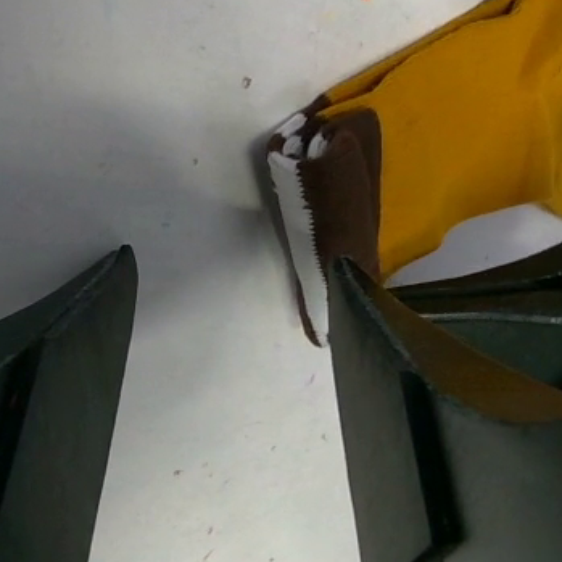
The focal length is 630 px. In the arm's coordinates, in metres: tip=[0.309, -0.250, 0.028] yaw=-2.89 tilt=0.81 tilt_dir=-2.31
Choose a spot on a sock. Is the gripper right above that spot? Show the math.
Sock: at (520, 103)
Going straight down, the gripper lands at: (184, 236)
Error right in the image ≈ 0.141 m
Error up in the image ≈ 0.008 m
Image right, in the arm's axes = (cos(yaw), sin(yaw)) = (cos(-2.89), sin(-2.89)) = (-0.969, -0.249)
Image up, in the arm's axes = (-sin(yaw), cos(yaw)) = (0.249, -0.969)
Move = error right × image right + error up × image up = 0.141 × (-0.969, -0.249) + 0.008 × (0.249, -0.969) = (-0.135, -0.043) m
Target = tip + move = (0.309, -0.250) + (-0.135, -0.043) = (0.174, -0.293) m
Distance to move = √((-0.135)² + (-0.043)²) = 0.142 m
Lined up (within 0.02 m)? 0.142 ≥ 0.02, so no
